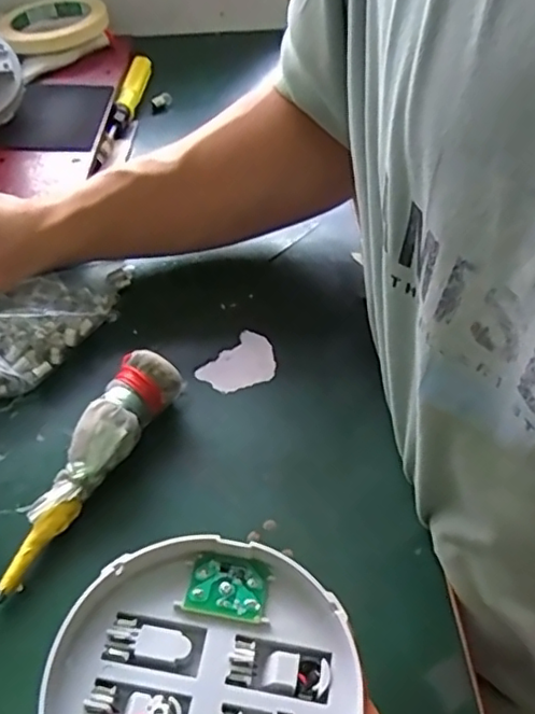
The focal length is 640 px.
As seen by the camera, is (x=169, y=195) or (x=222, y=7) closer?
(x=169, y=195)

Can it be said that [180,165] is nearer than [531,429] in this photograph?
No

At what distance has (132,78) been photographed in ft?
2.033

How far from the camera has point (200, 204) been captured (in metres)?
0.434

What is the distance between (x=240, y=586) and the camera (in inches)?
9.52

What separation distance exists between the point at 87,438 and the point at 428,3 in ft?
0.834

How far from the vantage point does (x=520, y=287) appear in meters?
0.222

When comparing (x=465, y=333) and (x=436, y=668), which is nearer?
(x=465, y=333)

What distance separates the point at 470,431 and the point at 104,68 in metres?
0.513

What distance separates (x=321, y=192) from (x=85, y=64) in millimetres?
312

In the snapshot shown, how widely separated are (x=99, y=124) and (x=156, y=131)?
0.075 metres

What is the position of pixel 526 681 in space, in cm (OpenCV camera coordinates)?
(13.3, 16.7, 32.4)

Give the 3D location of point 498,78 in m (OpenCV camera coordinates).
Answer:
(0.069, -0.082, 0.196)

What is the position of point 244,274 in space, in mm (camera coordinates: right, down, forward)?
(-17, -60, 472)

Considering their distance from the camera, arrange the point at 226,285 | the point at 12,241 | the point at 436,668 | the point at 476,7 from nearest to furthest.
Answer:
the point at 476,7 < the point at 436,668 < the point at 12,241 < the point at 226,285

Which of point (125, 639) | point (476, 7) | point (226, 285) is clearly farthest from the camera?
point (226, 285)

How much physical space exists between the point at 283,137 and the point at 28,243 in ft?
0.590

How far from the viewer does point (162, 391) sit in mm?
373

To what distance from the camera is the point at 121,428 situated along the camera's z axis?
34.7 centimetres

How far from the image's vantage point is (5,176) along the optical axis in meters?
0.506

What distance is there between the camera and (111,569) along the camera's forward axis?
0.235 metres

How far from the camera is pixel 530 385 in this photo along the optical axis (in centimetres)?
23.2

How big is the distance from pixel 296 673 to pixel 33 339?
262mm
